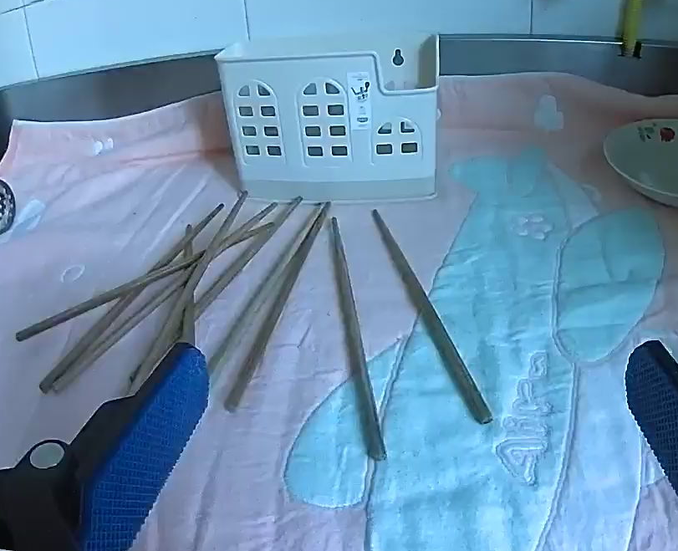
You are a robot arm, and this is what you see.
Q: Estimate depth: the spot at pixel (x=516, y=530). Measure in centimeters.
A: 21.9 cm
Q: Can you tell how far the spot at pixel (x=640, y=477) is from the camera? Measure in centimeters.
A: 22.4 cm
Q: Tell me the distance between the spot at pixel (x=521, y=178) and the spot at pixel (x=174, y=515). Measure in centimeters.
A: 42.6 cm
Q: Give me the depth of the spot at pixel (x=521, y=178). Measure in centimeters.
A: 48.5 cm
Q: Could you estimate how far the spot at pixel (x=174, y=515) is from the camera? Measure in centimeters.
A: 24.5 cm
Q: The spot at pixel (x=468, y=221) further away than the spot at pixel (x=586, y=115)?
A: no
